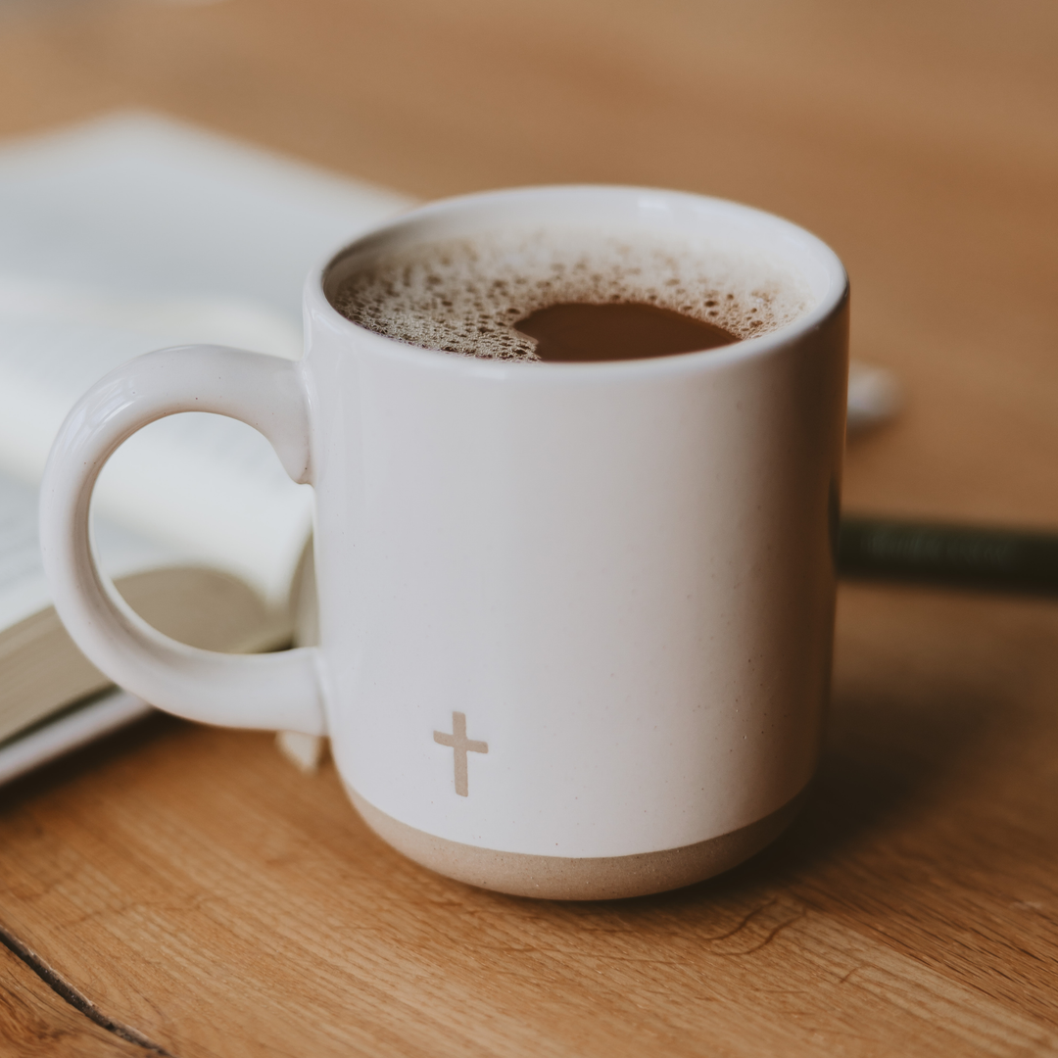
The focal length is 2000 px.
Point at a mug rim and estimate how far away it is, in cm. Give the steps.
Pixel: (574, 366)
Opposite edges: (304, 294), (845, 290)
Apparent size = √((845 - 304)² + (294 - 290)²) = 541 px
Actual size ≈ 7.9 cm
Depth = focal length × actual size / apparent size = 2000 × 7.9 / 541 = 29.2 cm
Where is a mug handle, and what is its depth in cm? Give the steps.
Pixel: (97, 596)
Opposite edges: (158, 352), (196, 719)
Apparent size = √((196 - 158)² + (719 - 352)²) = 369 px
Actual size ≈ 5.8 cm
Depth = focal length × actual size / apparent size = 2000 × 5.8 / 369 = 31.4 cm
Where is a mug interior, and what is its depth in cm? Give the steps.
Pixel: (623, 223)
Opposite edges: (331, 257), (839, 262)
Apparent size = √((839 - 331)² + (262 - 257)²) = 508 px
Actual size ≈ 8.7 cm
Depth = focal length × actual size / apparent size = 2000 × 8.7 / 508 = 34.3 cm
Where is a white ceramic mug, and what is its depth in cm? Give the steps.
Pixel: (524, 568)
Opposite edges: (41, 511), (829, 606)
Apparent size = √((829 - 41)² + (606 - 511)²) = 794 px
Actual size ≈ 12.0 cm
Depth = focal length × actual size / apparent size = 2000 × 12.0 / 794 = 30.2 cm
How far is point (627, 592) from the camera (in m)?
0.294
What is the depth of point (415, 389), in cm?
28.9
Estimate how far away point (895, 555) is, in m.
0.417
